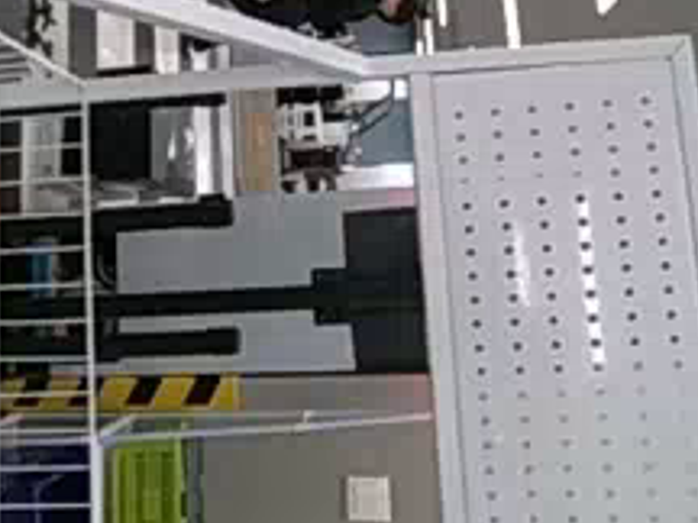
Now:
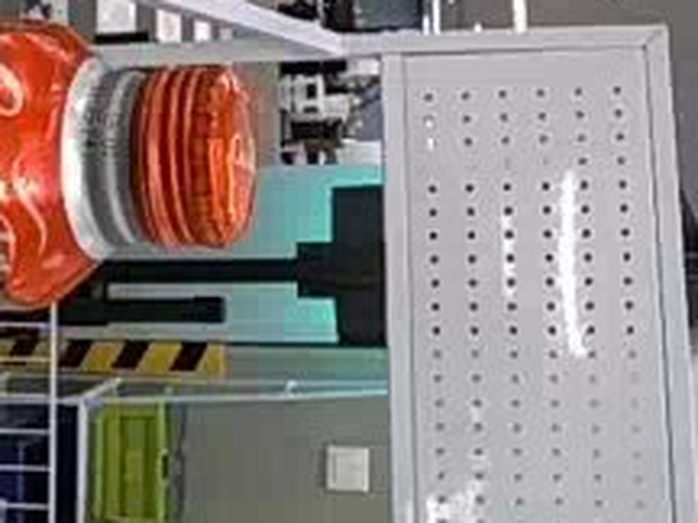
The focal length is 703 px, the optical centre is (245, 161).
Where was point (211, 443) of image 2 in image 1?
[228, 479]
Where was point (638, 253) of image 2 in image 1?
[677, 262]
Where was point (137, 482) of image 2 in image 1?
[155, 520]
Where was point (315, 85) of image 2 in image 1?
[312, 113]
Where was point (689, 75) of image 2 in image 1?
hidden
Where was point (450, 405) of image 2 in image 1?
[497, 423]
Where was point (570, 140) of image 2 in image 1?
[602, 152]
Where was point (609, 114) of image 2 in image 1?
[639, 126]
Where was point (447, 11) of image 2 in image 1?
[440, 35]
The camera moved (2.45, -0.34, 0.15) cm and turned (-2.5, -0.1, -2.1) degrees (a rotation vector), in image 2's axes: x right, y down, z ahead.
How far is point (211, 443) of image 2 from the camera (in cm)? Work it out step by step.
Same point in image 1: (228, 479)
Lens distortion: small
Corrected for the turn = (228, 479) rotated by (2.5, 0.1, 2.1) degrees = (219, 442)
Disparity in x = 219 - 211 = 8 px, too small to triangulate
Depth by eye ≈ 212.3 cm
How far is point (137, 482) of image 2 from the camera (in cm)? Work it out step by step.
Same point in image 1: (155, 520)
Lens distortion: small
Corrected for the turn = (155, 520) rotated by (2.5, 0.1, 2.1) degrees = (146, 479)
Disparity in x = 146 - 137 = 9 px, too small to triangulate
Depth by eye ≈ 182.2 cm
